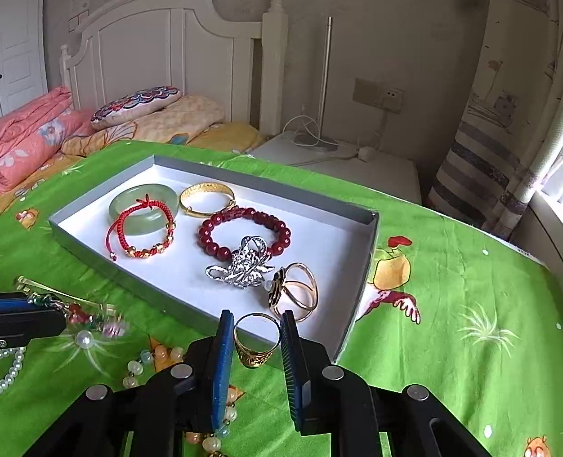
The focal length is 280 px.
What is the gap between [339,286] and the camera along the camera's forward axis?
21.8 centimetres

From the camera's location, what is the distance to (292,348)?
92 millimetres

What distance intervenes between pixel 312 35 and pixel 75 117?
1.06 metres

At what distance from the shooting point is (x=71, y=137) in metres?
0.86

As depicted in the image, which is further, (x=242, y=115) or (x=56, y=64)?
(x=56, y=64)

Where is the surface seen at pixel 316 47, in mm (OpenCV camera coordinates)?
(138, -652, 840)

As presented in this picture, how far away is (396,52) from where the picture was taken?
745mm

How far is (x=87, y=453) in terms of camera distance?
3.5 centimetres

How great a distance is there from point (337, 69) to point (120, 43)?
1078 millimetres

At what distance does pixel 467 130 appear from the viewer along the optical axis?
22.03 inches

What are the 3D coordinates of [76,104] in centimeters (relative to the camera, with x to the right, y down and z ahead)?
(-132.4, -87.4, 133.5)

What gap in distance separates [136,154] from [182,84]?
2.744 feet

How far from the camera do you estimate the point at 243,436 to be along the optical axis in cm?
12.1

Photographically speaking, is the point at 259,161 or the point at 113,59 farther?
the point at 113,59

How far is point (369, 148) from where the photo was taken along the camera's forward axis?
844 millimetres

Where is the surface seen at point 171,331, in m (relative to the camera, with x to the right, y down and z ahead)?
(-0.075, 0.071, 0.171)

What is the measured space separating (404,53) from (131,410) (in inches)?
41.32

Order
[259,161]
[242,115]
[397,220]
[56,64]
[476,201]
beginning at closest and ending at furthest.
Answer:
[397,220]
[259,161]
[476,201]
[242,115]
[56,64]

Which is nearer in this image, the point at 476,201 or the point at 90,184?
the point at 90,184

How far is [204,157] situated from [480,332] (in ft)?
1.35

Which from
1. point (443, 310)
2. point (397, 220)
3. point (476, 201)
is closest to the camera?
point (443, 310)

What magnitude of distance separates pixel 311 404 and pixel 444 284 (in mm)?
222

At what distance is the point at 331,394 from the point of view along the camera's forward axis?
0.231ft
